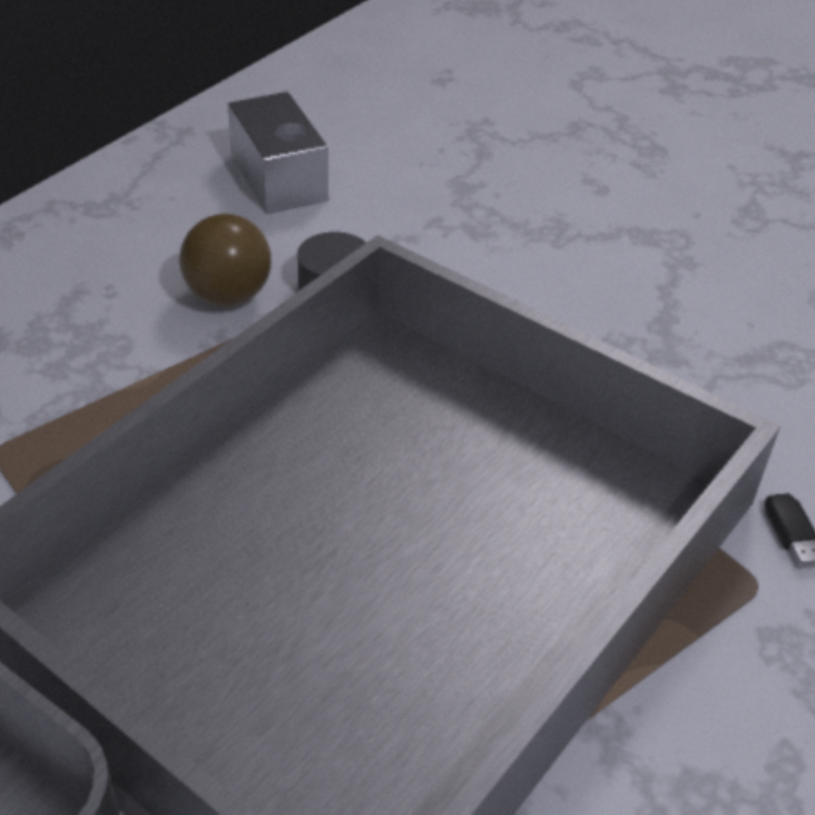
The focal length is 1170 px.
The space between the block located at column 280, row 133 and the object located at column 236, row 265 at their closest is 62 mm.
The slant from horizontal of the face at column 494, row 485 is 0 degrees.
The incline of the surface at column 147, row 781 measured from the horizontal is 90 degrees.
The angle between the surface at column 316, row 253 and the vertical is 90 degrees.
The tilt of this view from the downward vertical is 46 degrees.
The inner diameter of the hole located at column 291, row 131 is 22 mm.
